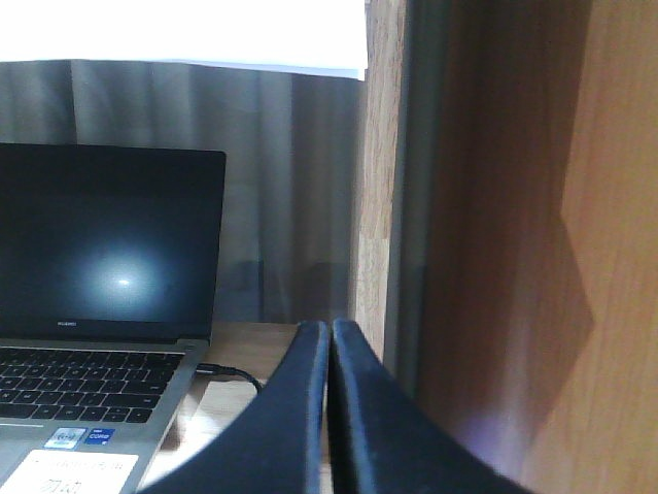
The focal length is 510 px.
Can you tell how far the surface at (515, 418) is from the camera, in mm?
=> 480 mm
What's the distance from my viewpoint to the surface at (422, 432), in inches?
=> 2.8 in
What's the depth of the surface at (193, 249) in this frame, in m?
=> 0.559 m
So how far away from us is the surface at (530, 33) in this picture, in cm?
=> 44.2 cm
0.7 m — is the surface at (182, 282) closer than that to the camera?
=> Yep
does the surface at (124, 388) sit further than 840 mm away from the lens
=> Nope
